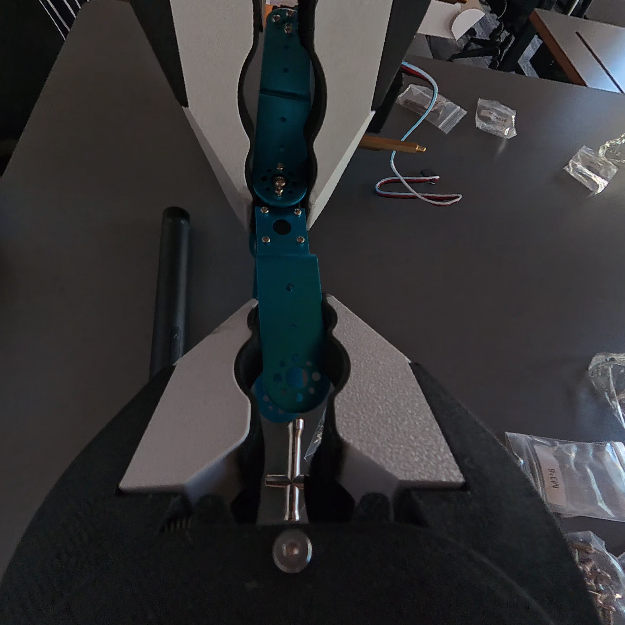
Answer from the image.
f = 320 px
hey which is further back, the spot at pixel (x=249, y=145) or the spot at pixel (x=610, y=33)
spot at pixel (x=610, y=33)
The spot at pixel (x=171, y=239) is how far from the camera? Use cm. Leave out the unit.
18.8
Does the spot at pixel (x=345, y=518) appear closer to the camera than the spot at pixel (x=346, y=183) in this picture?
yes
